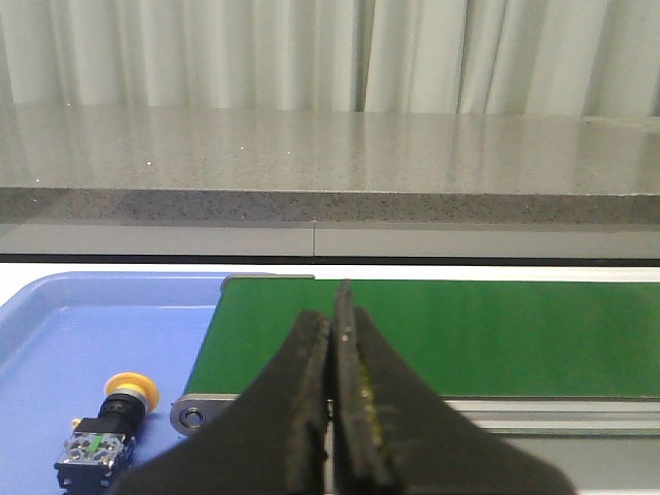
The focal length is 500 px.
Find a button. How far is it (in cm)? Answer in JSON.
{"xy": [106, 432], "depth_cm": 32.7}
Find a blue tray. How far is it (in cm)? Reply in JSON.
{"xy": [62, 309], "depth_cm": 50.8}
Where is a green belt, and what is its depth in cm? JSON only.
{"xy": [464, 331], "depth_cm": 37.1}
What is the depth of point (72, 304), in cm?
51.3
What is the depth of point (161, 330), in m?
0.479
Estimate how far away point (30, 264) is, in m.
0.605
